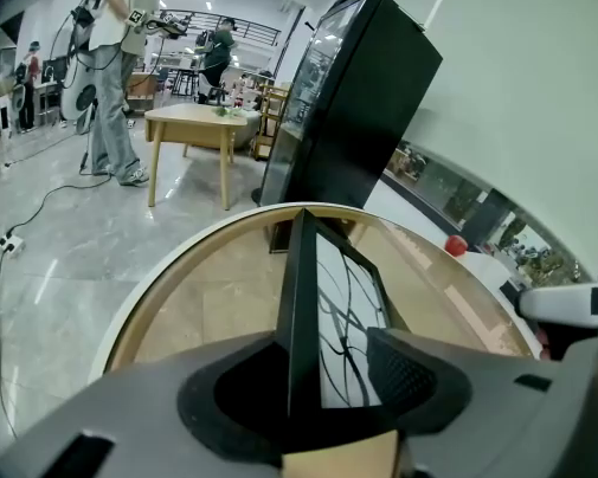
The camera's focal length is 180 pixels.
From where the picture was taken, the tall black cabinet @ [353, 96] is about 461 mm away.
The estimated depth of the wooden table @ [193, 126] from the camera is 649 mm.
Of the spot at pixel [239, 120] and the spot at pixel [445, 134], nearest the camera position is the spot at pixel [445, 134].
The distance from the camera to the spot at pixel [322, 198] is 702 mm.
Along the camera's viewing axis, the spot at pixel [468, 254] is 415 mm out.
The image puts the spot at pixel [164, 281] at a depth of 131 mm.
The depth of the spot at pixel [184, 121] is 612 mm.
